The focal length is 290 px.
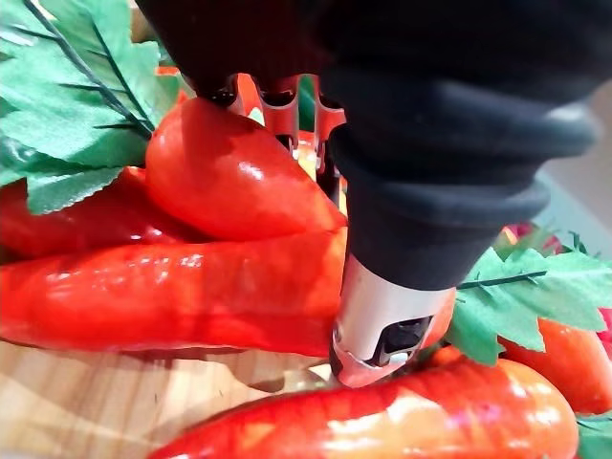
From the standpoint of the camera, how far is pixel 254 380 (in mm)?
131

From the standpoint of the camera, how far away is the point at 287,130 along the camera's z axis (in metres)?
0.14

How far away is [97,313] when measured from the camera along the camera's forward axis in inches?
3.99

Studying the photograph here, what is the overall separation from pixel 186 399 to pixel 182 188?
8.7 centimetres

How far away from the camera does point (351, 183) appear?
2.40 inches

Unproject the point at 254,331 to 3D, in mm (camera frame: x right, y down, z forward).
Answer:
(-23, 35, 110)

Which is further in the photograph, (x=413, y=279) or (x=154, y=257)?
(x=154, y=257)

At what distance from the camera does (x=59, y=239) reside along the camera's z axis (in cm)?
11.1

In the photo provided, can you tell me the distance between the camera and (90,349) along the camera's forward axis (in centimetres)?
10.8

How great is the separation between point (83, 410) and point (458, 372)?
0.480 feet

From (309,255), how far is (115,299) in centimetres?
7.0

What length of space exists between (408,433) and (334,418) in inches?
1.05

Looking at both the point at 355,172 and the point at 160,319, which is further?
the point at 160,319

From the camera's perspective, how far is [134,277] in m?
0.10

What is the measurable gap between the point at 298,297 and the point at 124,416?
0.08m

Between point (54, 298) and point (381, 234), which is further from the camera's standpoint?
point (54, 298)

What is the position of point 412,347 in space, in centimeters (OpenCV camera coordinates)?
(2.6, 2.9, 7.6)

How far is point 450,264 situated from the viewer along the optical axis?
0.06 metres

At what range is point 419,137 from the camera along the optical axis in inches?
1.90

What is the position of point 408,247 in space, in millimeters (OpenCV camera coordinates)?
(20, 2, 61)

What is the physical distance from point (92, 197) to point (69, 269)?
0.03 meters
